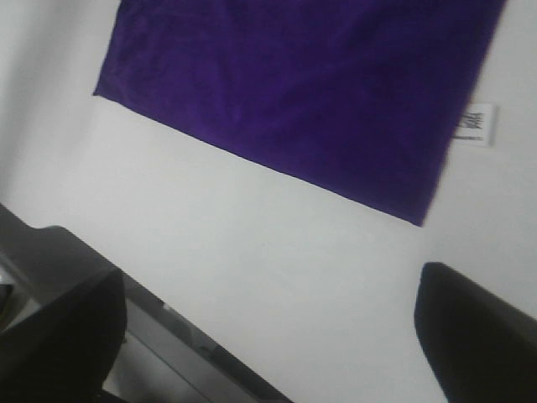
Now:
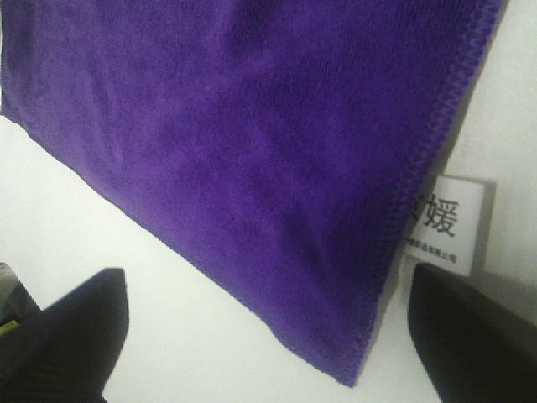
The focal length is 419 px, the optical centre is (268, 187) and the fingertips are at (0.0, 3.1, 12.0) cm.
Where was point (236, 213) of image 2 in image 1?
[341, 140]
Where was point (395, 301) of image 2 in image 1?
[448, 170]
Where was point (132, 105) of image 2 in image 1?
[257, 81]
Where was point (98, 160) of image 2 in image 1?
[215, 119]
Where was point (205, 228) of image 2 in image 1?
[314, 153]
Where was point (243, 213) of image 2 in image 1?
[347, 139]
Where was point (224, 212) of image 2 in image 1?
[330, 141]
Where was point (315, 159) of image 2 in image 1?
[402, 103]
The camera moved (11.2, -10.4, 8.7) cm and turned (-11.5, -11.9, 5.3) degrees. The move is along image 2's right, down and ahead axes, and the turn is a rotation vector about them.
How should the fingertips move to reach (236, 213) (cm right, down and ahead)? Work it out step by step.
Match in image 1: (341, 140)
Lens distortion: small
With the camera's turn undone = (341, 140) rotated by (11.5, 11.9, -5.3) degrees = (432, 34)
Shift in x = 432 - 236 = 196 px
Pixels from centre = 432 - 268 = 164 px
Depth = (focal length * move right - pixels from centre * move ahead) / shift = (419 * 11.2 - 164 * 8.7) / 196 = (4692.8 - 1426.8) / 196 = 3266 / 196 = 16.7 cm
Right of the camera = (x - centre x) * depth / focal length = (236 - 268) * 16.7 / 419 = -1.3 cm
Down from the camera = (y - centre y) * depth / focal length = (213 - 187) * 16.7 / 419 = 1.0 cm
Offset = (right, down, depth) - fingertips = (-1.3, 1.0, 16.7) - (0.0, 3.1, 12.0) = (-1.3, -2.1, 4.7) cm
Between the fingers? no
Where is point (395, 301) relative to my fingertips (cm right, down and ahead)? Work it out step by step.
Match in image 1: (448, 170)
Lens distortion: small
With the camera's turn undone = (448, 170) rotated by (11.5, 11.9, -5.3) degrees = (565, 52)
Shift in y = 52 - 301 = -249 px
Pixels from centre = 52 - 187 = -135 px
Depth = (focal length * move down - pixels from centre * move ahead) / shift = (419 * (-10.4) - (-135) * 8.7) / (-249) = (-4357.6 - (-1174.5)) / (-249) = -3183.1 / (-249) = 12.8 cm
Right of the camera = (x - centre x) * depth / focal length = (395 - 268) * 12.8 / 419 = 3.9 cm
Down from the camera = (y - centre y) * depth / focal length = (301 - 187) * 12.8 / 419 = 3.5 cm
Offset = (right, down, depth) - fingertips = (3.9, 3.5, 12.8) - (0.0, 3.1, 12.0) = (3.9, 0.4, 0.8) cm
Between the fingers? maybe
